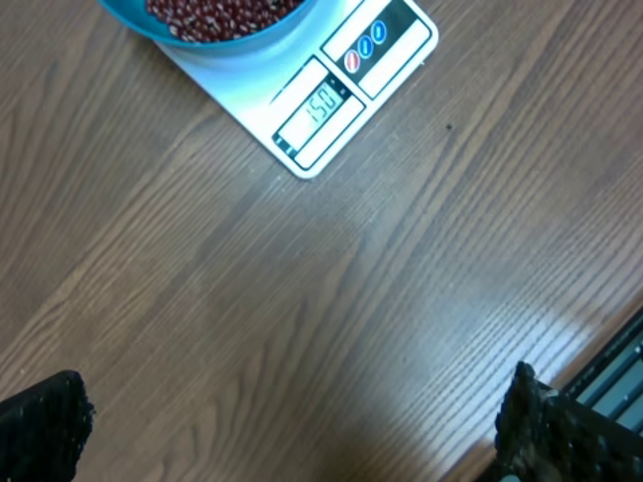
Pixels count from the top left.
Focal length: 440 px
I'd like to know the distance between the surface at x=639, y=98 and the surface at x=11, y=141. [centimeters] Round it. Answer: 51
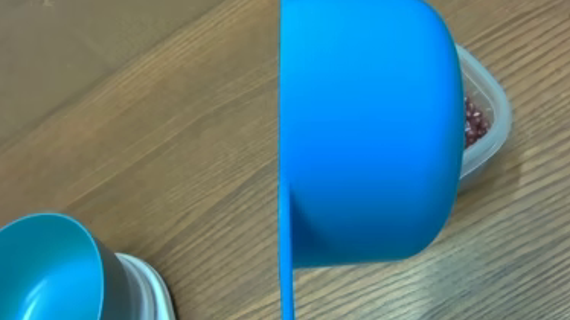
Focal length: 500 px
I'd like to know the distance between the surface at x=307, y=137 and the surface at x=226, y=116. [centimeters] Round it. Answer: 44
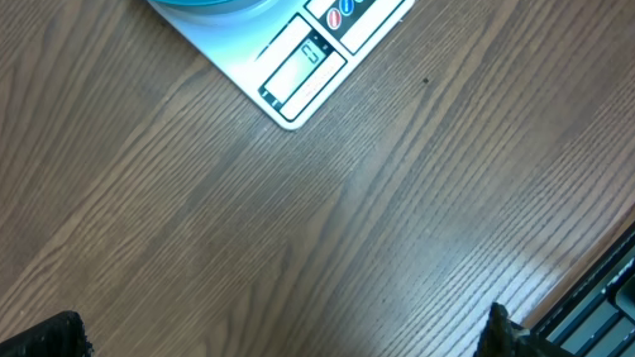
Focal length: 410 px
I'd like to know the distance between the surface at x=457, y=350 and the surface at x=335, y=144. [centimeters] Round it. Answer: 21
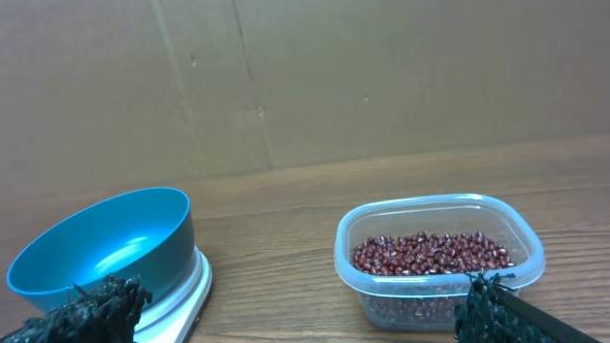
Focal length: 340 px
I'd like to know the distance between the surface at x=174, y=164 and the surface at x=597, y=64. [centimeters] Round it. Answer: 76
